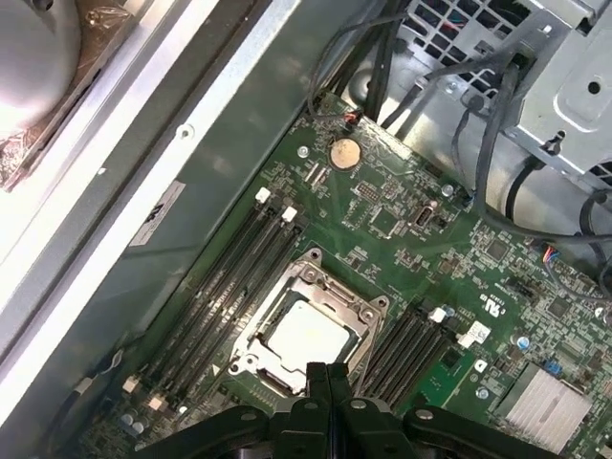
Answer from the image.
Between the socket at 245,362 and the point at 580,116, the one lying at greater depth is the socket at 245,362.
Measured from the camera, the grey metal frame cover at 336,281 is 250 mm away.
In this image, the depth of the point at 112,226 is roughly 106 mm.
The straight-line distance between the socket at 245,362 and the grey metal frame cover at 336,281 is 81 mm.
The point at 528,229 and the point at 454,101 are 103 mm apart.
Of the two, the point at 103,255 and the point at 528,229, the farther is the point at 528,229.
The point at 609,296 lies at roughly 247 mm from the camera.
